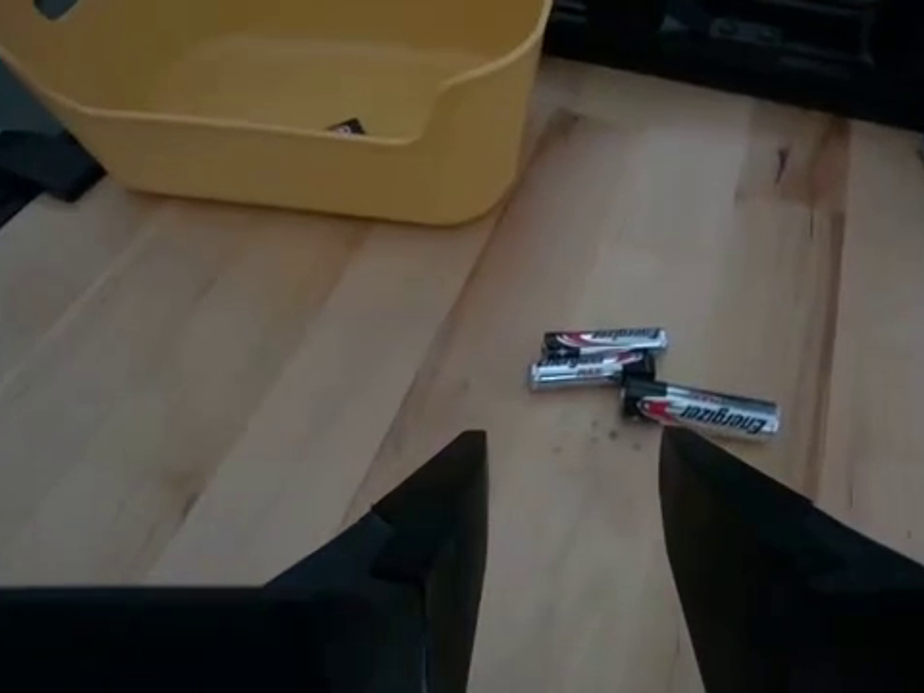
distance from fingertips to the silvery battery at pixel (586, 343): 11.6 cm
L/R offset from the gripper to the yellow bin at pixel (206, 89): 15.7 cm left
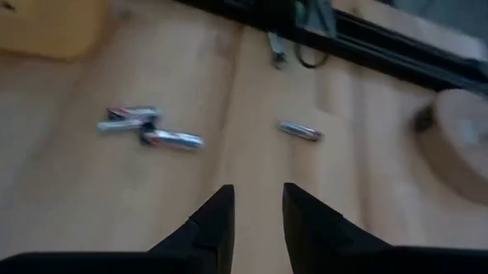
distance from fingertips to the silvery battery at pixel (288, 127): 16.7 cm
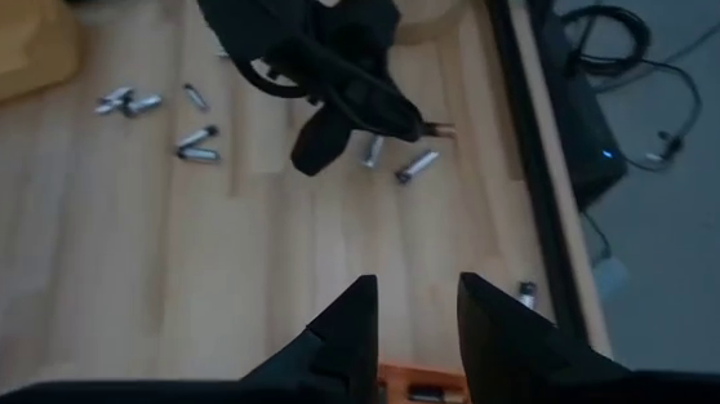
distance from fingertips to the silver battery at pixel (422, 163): 35.0 cm
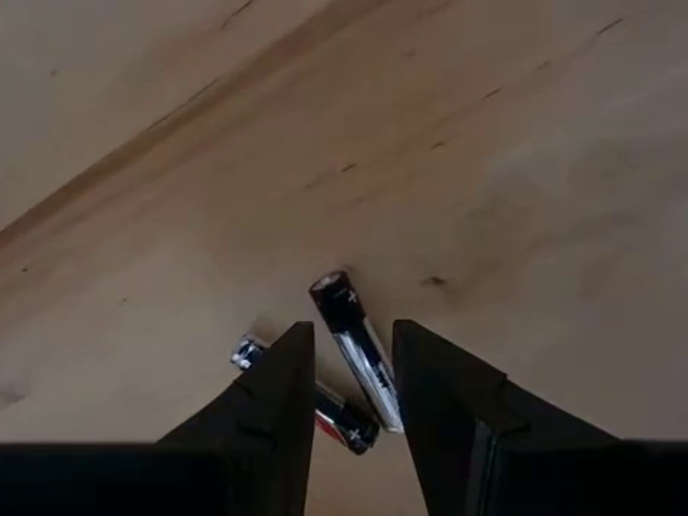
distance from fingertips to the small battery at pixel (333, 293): 1.3 cm
